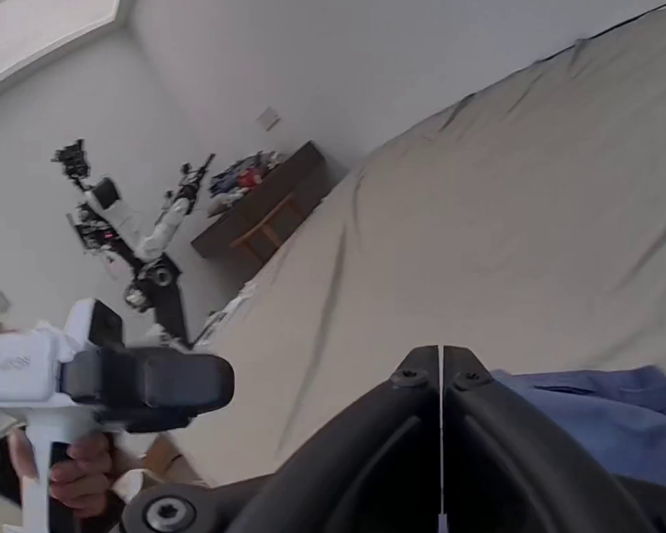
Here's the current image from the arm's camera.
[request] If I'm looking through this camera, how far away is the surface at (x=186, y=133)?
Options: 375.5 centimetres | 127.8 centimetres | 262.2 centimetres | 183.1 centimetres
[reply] 262.2 centimetres
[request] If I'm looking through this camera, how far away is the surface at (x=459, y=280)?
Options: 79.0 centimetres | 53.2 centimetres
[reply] 53.2 centimetres
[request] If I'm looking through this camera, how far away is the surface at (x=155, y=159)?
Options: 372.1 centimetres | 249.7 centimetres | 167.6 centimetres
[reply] 249.7 centimetres
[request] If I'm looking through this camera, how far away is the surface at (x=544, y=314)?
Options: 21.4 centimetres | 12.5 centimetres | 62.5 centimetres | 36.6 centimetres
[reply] 36.6 centimetres
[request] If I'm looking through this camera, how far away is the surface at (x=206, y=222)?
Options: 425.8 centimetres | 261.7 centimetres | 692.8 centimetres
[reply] 261.7 centimetres
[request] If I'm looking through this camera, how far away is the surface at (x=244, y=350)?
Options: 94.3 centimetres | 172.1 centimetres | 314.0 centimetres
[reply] 94.3 centimetres
